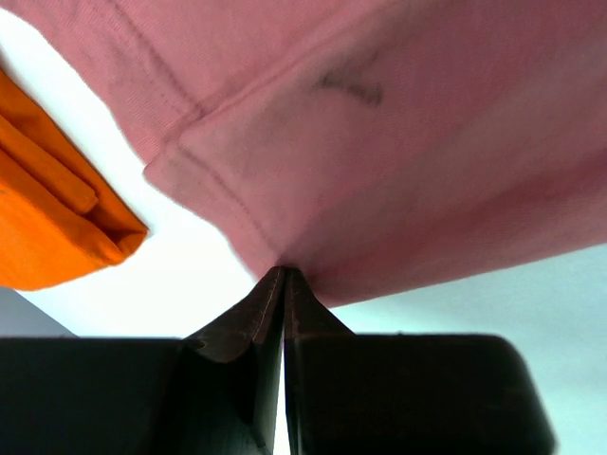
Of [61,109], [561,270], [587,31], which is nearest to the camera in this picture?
[587,31]

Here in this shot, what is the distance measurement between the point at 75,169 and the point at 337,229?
110mm

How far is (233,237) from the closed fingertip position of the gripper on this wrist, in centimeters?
2.7

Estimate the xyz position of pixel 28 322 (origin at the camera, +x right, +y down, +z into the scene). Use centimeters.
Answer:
(-24.4, 8.0, 32.9)

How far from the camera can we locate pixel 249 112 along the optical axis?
4.47 inches

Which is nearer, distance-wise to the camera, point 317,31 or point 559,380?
point 317,31

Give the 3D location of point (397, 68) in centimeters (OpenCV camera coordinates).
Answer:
(2.5, -4.2, 9.3)

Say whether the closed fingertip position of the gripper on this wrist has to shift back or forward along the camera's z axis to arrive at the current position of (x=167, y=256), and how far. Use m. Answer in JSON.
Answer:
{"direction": "forward", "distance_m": 0.034}

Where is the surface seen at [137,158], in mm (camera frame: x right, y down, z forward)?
(-64, -29, 144)

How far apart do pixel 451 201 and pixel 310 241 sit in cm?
5.1

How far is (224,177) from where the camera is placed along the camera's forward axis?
0.441 feet

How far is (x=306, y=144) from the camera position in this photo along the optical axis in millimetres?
115

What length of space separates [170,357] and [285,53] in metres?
0.091

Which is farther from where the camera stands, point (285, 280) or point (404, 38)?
point (285, 280)

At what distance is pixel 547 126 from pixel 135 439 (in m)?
0.103

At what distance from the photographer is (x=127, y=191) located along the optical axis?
0.159 metres

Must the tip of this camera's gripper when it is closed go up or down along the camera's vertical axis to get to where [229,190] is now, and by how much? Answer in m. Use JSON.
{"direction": "up", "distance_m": 0.033}

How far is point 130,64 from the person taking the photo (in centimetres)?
11.5

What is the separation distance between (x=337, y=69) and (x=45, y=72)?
4.20 inches

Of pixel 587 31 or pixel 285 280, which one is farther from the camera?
pixel 285 280

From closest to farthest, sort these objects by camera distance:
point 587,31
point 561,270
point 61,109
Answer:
point 587,31, point 561,270, point 61,109

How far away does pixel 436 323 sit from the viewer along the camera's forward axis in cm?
14.6

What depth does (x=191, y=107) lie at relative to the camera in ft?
0.395

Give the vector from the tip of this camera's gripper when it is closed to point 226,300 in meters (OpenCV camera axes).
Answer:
(-0.033, 0.018, 0.043)

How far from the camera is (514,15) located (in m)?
0.078

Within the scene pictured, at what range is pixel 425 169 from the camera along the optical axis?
0.107 meters

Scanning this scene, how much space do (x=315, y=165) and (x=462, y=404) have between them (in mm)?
96
